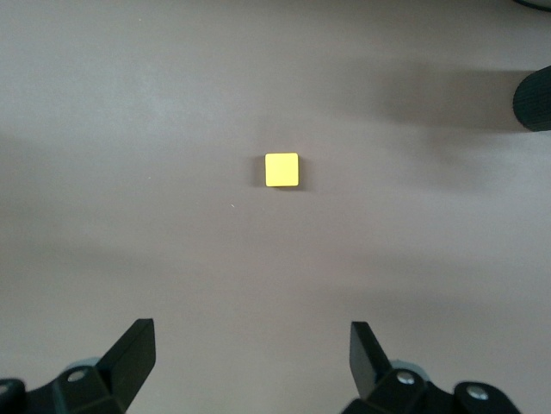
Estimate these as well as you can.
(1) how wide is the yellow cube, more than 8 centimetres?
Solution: nope
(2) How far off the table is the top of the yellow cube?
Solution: 5.0 centimetres
